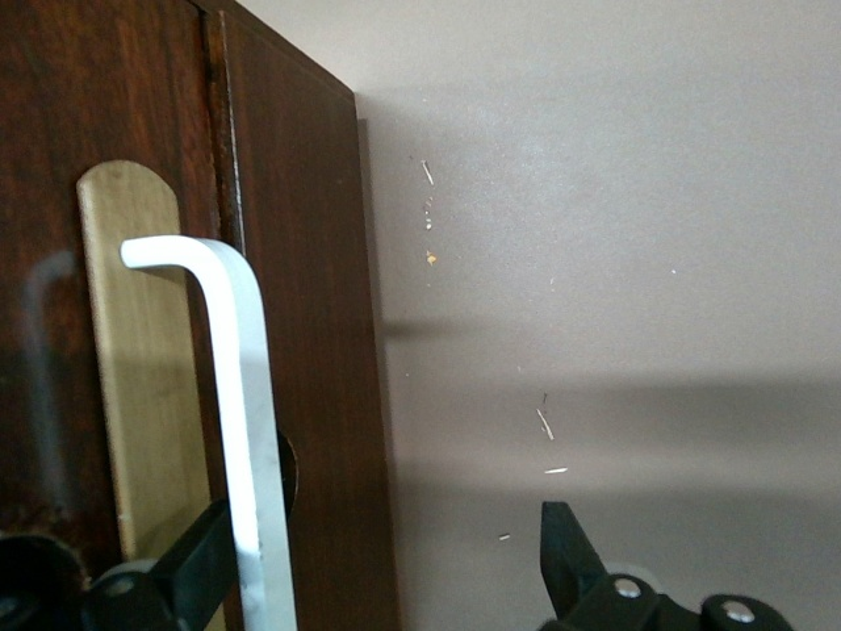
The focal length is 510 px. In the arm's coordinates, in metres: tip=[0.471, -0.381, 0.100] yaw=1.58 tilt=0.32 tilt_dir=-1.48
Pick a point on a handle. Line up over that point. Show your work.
Handle: pixel (243, 422)
Spot straight below the gripper: (471, 415)
Gap right in the image ≈ -0.018 m
Gap up in the image ≈ 0.043 m
Image right, in the arm's axes = (cos(yaw), sin(yaw)) = (cos(1.58), sin(1.58)) = (-0.009, 1.000)
Image up, in the arm's axes = (-sin(yaw), cos(yaw)) = (-1.000, -0.009)
Move = gap right × image right + gap up × image up = -0.018 × (-0.009, 1.000) + 0.043 × (-1.000, -0.009) = (-0.043, -0.018) m
New position = tip + move = (0.471, -0.381) + (-0.043, -0.018) = (0.428, -0.399) m
Length of the move = √((-0.043)² + (-0.018)²) = 0.047 m
Lined up already (within 0.02 m)? 0.047 ≥ 0.02, so no
